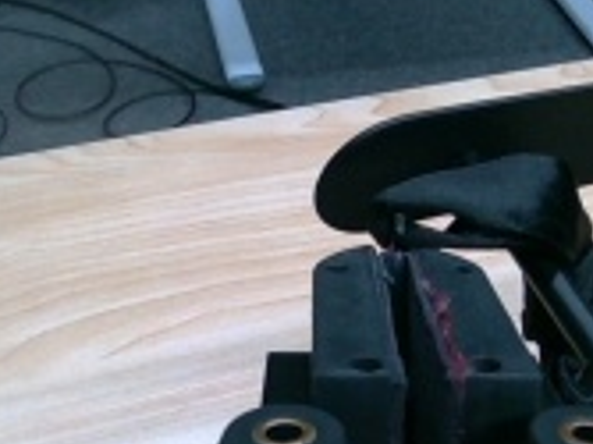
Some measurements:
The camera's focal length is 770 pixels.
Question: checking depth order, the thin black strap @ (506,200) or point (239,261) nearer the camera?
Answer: the thin black strap @ (506,200)

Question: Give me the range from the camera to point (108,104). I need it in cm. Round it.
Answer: 138cm

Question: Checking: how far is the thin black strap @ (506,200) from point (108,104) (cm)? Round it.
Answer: 135cm

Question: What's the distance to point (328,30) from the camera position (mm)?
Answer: 1551mm

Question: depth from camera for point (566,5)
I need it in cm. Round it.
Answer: 161cm

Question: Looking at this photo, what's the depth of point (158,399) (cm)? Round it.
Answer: 30cm

